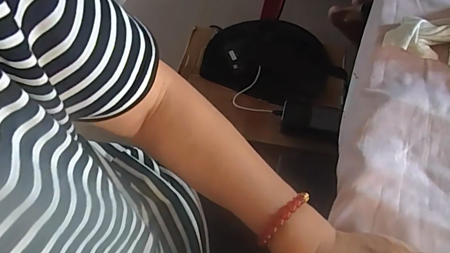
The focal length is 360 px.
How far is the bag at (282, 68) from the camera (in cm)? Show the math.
Endpoints: (210, 39), (346, 82)
True size ≈ 32.8 cm
Size in pixels = √((346 - 210)² + (82 - 39)²) = 143 px
Depth = focal length × true size / size in pixels = 360 × 32.8 / 143 = 82.6 cm
